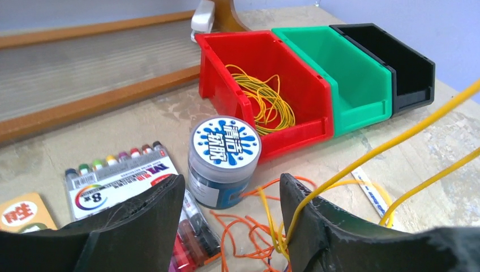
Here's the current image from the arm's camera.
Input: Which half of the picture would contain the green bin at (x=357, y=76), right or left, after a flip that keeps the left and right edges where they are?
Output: right
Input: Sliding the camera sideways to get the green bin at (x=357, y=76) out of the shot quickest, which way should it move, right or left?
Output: left
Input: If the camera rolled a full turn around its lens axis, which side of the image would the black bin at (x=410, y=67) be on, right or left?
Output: right
